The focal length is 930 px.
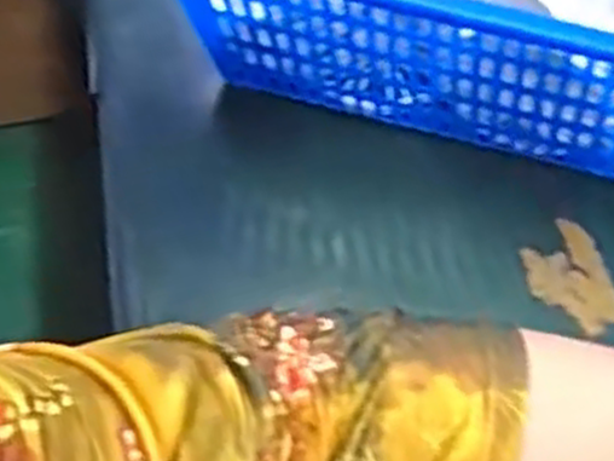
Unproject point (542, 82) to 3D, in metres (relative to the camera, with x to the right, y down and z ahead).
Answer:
(0.112, -0.071, 0.433)

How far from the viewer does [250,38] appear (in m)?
0.492

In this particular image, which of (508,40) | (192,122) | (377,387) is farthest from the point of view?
(192,122)

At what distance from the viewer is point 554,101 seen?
44.0 cm

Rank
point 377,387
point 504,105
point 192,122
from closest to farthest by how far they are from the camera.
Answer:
point 377,387, point 504,105, point 192,122

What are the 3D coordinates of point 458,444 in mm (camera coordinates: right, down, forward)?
(53, 75, 320)

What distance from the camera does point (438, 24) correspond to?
426 millimetres

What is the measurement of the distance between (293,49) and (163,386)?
24.3 cm

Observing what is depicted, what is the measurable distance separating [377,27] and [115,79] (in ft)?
0.584

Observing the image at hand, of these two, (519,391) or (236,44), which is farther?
(236,44)

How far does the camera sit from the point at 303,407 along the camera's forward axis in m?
0.314

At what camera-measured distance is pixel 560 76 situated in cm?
42.4

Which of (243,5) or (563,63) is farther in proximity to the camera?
(243,5)

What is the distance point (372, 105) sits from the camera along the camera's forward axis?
0.507 metres

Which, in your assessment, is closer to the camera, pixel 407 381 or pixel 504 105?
pixel 407 381

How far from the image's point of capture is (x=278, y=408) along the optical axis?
307mm

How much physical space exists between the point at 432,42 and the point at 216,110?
143 mm

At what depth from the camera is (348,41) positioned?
18.53 inches

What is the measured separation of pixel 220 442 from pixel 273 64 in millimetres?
263

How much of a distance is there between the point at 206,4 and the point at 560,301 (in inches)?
8.91

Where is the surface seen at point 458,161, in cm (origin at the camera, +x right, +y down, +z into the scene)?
(8.4, -3.8, 51.0)

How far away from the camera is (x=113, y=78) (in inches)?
22.12
